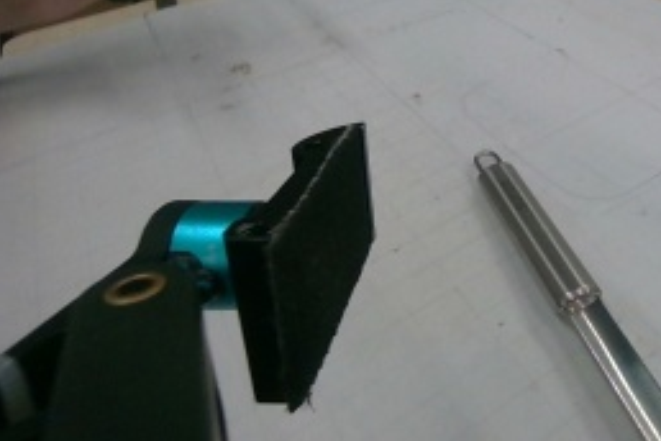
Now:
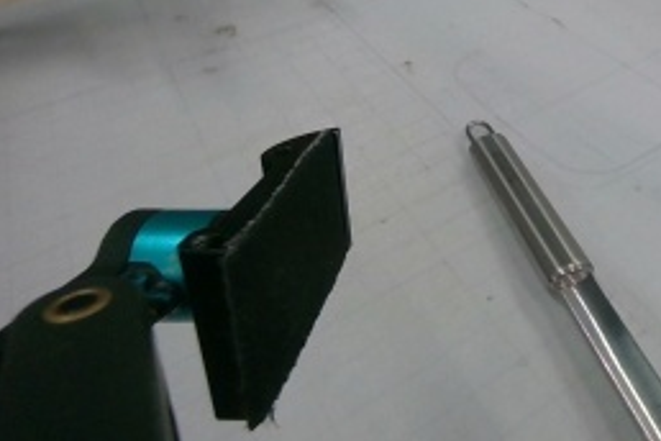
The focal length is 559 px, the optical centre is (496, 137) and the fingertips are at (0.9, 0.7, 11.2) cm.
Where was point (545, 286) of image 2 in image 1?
[554, 311]
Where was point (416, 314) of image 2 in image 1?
[430, 340]
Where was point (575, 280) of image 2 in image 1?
[583, 304]
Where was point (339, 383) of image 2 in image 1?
[357, 409]
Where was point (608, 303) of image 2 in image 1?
[617, 327]
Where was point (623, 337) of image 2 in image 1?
[633, 360]
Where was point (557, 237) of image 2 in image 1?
[565, 262]
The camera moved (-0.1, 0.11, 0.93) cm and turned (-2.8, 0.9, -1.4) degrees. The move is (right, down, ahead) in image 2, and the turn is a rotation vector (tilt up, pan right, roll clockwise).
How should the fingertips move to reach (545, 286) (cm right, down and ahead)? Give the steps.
In image 1: (554, 311)
Lens distortion: small
Without the rotation = (554, 311) rotated by (2.8, -0.9, 1.4) degrees = (541, 282)
Shift in x = 541 − 545 = -4 px, too small to triangulate
Estimated depth ≈ 24.1 cm
Right of the camera = (x − centre x) × depth ÷ focal length = (545 − 496) × 24.1 ÷ 559 = 2.1 cm
Down from the camera = (y − centre y) × depth ÷ focal length = (286 − 137) × 24.1 ÷ 559 = 6.4 cm
Offset = (right, down, depth) − fingertips = (2.1, 6.4, 24.1) − (0.9, 0.7, 11.2) = (1.2, 5.7, 12.9) cm
Between the fingers? no
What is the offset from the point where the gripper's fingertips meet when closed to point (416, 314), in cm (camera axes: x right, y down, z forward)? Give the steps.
In image 1: (430, 340)
Lens distortion: small
Without the rotation = (430, 340) rotated by (2.8, -0.9, 1.4) degrees = (418, 308)
Shift in y = 308 − 314 = -6 px, too small to triangulate
Estimated depth ≈ 23.3 cm
Right of the camera = (x − centre x) × depth ÷ focal length = (416 − 496) × 23.3 ÷ 559 = -3.3 cm
Down from the camera = (y − centre y) × depth ÷ focal length = (314 − 137) × 23.3 ÷ 559 = 7.4 cm
Offset = (right, down, depth) − fingertips = (-3.3, 7.4, 23.3) − (0.9, 0.7, 11.2) = (-4.2, 6.7, 12.1) cm
Between the fingers? no
